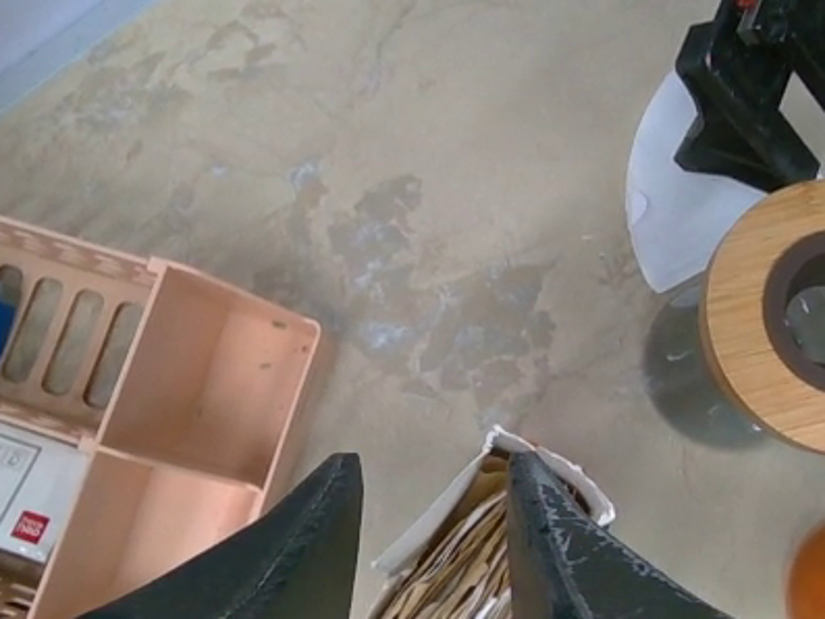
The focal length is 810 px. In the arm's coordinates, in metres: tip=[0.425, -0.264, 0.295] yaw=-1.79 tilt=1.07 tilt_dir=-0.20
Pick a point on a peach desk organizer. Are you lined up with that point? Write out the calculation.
Peach desk organizer: at (150, 364)
Spot straight below the gripper: (469, 504)
Offset right in the picture ≈ -0.142 m
Offset up in the picture ≈ 0.061 m
Picture right, in the arm's axes = (cos(yaw), sin(yaw)) = (cos(-1.79), sin(-1.79)) = (-0.217, -0.976)
Picture up, in the arm's axes = (-sin(yaw), cos(yaw)) = (0.976, -0.217)
Move = offset right * picture right + offset up * picture up = -0.142 * (-0.217, -0.976) + 0.061 * (0.976, -0.217) = (0.090, 0.125) m
Target = tip + move = (0.425, -0.264) + (0.090, 0.125) = (0.515, -0.139) m
Distance to move = sqrt(0.090^2 + 0.125^2) = 0.154 m
Lined up (within 0.02 m)? 0.154 >= 0.02, so no
